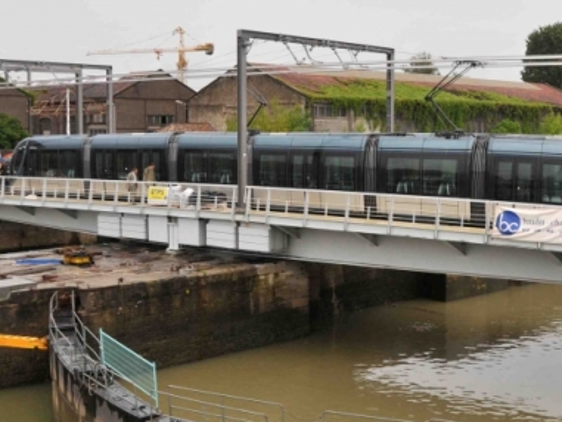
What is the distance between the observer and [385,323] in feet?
108

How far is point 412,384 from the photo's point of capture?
25105 millimetres

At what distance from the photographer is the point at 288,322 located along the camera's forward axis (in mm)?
30207

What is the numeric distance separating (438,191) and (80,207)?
1480cm

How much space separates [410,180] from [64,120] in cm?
6061

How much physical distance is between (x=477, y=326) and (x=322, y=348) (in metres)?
6.77

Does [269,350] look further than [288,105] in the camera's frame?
No

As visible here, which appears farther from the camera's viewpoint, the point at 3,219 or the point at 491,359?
the point at 3,219

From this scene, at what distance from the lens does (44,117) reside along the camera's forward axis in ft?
272

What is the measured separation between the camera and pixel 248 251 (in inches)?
1128

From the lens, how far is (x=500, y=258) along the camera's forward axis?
22.3m

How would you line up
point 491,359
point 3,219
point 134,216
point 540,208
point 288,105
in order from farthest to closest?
point 288,105 → point 3,219 → point 134,216 → point 491,359 → point 540,208

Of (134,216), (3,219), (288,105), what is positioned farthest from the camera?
(288,105)

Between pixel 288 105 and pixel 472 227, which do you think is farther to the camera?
pixel 288 105

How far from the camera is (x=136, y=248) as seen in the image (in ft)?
115

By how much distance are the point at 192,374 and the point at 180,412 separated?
160 inches

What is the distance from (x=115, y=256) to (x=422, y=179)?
12.8m

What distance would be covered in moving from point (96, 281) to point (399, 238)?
9.46 meters

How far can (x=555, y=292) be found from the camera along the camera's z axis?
39179 millimetres

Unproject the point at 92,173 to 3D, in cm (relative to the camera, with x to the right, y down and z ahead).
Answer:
(-792, -161, 3880)

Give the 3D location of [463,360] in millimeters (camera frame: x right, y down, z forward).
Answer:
(5828, 4795, 27643)

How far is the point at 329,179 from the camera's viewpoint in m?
28.6

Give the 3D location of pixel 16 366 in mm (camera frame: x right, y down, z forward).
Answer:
(-7175, 4277, 25468)
